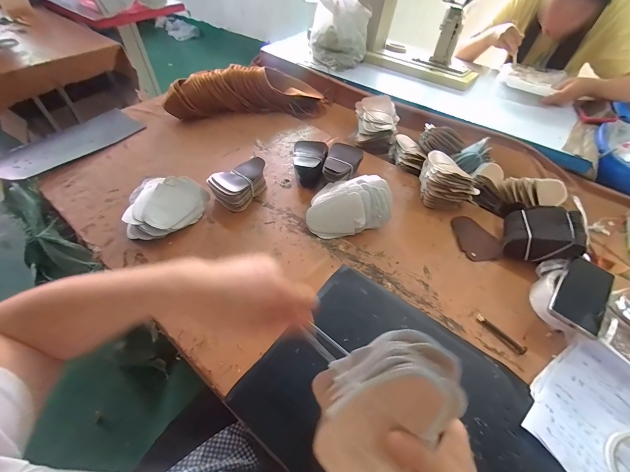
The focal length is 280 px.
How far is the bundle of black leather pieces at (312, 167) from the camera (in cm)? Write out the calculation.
Edges: (310, 140), (310, 188)
Actual span across the line of sight ~ 12.6 cm
Span in pixels = 188 - 140 = 48 px
Distance = focal length * actual span / span in pixels = 280 * 12.6 / 48 = 73.5 cm
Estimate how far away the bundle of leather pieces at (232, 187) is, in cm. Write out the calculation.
Edges: (208, 186), (265, 162)
Actual span across the line of sight ~ 14.8 cm
Span in pixels = sqrt((265 - 208)**2 + (186 - 162)**2) = 62 px
Distance = focal length * actual span / span in pixels = 280 * 14.8 / 62 = 66.8 cm
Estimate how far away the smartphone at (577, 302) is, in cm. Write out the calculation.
Edges: (596, 265), (570, 326)
Actual span across the line of sight ~ 11.7 cm
Span in pixels = sqrt((596 - 570)**2 + (326 - 265)**2) = 66 px
Distance = focal length * actual span / span in pixels = 280 * 11.7 / 66 = 49.6 cm
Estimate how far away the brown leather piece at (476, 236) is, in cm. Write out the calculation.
Edges: (451, 220), (499, 257)
Actual span across the line of sight ~ 14.0 cm
Span in pixels = sqrt((499 - 451)**2 + (257 - 220)**2) = 61 px
Distance = focal length * actual span / span in pixels = 280 * 14.0 / 61 = 64.3 cm
